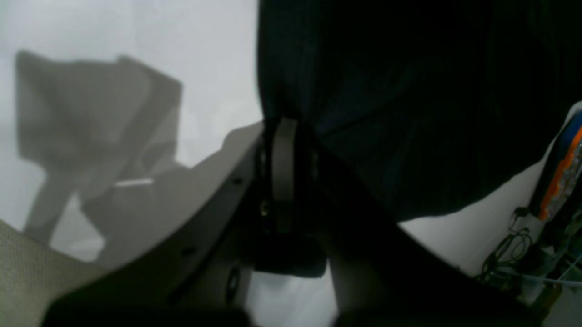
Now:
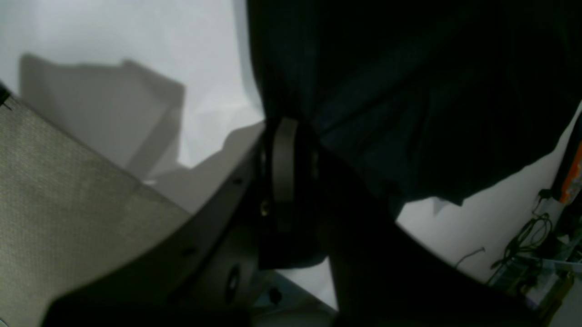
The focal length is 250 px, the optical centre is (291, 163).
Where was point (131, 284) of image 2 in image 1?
on the gripper
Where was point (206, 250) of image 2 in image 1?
on the gripper
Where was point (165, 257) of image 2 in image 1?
on the gripper
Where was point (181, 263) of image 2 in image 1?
on the gripper
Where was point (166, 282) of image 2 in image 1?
on the gripper
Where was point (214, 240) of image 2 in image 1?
on the gripper
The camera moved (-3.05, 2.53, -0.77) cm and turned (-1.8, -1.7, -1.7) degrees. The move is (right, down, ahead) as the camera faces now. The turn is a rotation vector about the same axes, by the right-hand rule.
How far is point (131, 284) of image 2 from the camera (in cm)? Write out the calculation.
Same point in image 1: it moves with the camera, so can't triangulate
Estimated depth ~ 4.7 cm
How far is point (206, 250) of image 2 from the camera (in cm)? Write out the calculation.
Same point in image 1: it moves with the camera, so can't triangulate
Estimated depth ~ 5.6 cm
